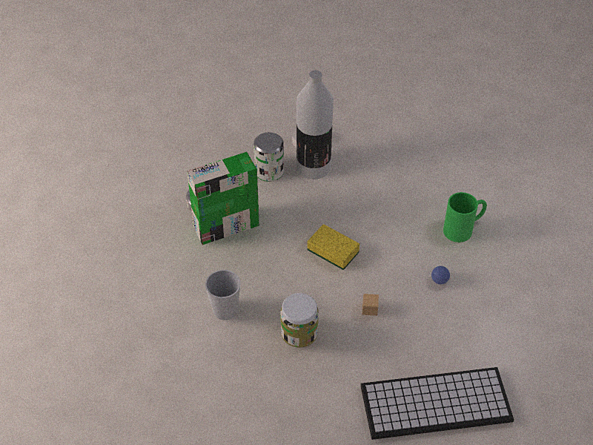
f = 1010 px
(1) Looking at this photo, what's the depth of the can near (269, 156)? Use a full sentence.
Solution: The camera sees the can near (269, 156) at a depth of 8.1 ft.
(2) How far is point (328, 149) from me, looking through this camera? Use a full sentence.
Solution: From the viewpoint of this photo, point (328, 149) is 8.2 ft away.
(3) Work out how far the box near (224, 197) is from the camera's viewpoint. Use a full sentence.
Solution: In camera coordinates, the box near (224, 197) has a depth of 7.6 ft.
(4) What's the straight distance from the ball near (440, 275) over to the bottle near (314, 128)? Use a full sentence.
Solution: distance from the ball near (440, 275) to the bottle near (314, 128) is roughly 1.5 ft
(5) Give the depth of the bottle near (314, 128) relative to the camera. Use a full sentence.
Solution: The camera sees the bottle near (314, 128) at a depth of 7.9 ft.
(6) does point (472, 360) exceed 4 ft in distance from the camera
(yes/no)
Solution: Yes
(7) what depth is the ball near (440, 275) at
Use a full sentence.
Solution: In camera coordinates, the ball near (440, 275) has a depth of 7.6 ft.
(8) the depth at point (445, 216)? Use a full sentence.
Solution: The depth of point (445, 216) is 7.9 ft.
